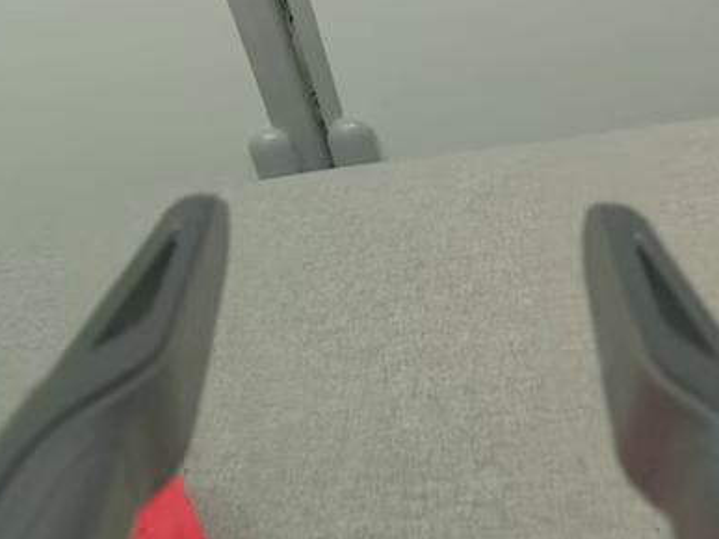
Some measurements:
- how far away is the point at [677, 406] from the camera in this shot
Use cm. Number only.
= 7.8
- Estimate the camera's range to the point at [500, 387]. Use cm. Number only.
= 28.4
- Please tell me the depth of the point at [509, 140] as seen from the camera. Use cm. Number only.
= 73.2
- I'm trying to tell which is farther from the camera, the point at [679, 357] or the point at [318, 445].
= point at [318, 445]
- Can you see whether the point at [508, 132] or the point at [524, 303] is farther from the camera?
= point at [508, 132]
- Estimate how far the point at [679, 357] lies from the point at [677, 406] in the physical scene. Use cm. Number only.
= 0.5
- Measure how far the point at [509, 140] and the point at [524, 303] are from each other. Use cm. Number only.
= 43.9
